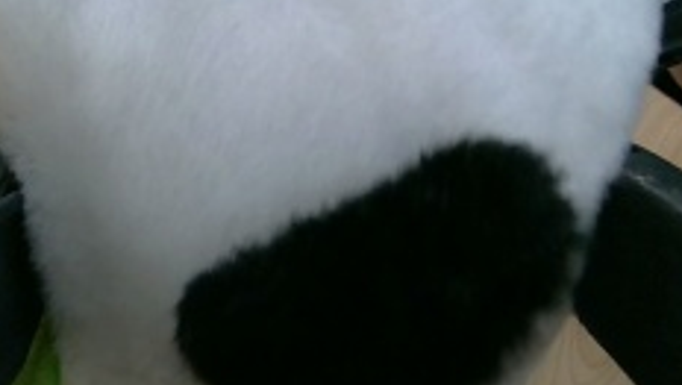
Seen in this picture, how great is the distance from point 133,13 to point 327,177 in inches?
1.13

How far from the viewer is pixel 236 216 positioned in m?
0.068

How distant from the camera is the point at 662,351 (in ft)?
0.256

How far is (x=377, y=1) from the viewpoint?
6.8 cm

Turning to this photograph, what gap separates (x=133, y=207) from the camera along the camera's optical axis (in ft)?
0.226

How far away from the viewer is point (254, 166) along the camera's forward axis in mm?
67

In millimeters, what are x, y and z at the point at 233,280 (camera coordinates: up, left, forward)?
(-10, 12, 69)

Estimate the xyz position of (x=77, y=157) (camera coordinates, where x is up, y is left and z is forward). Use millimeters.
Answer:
(4, 34, 78)

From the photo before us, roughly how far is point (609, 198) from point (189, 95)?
53 mm

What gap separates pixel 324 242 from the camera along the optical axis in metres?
0.070

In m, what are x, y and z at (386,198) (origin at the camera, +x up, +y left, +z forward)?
(-0.001, -0.005, 0.070)

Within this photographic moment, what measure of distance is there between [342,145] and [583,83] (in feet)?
0.093

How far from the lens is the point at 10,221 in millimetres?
74

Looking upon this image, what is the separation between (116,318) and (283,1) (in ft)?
0.139

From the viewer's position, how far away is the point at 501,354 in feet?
0.260

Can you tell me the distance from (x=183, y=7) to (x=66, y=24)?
0.063ft

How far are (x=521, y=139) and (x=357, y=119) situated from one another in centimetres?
1.8

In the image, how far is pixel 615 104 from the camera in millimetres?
79
